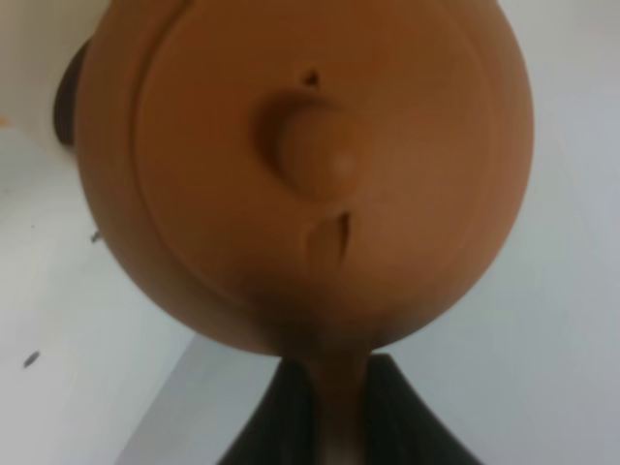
Q: Point (442,341) — depth?
(A) 465 millimeters
(B) 213 millimeters
A: A
Q: Is distance camera to point (12,354) smaller than 470 millimeters?
(A) No
(B) Yes
A: B
Q: how far away is point (157,368) from the camera in this shot
(A) 461 millimeters
(B) 885 millimeters
(C) 240 millimeters
A: A
Q: Is the separation between point (253,371) and the camera under 800 millimeters?
(A) No
(B) Yes
A: B
Q: which is nearer, point (508,317) or point (2,441)
(A) point (508,317)
(B) point (2,441)
A: B
Q: Compute the depth of point (18,28) in camera coordinates.
(A) 139 millimeters
(B) 216 millimeters
A: A
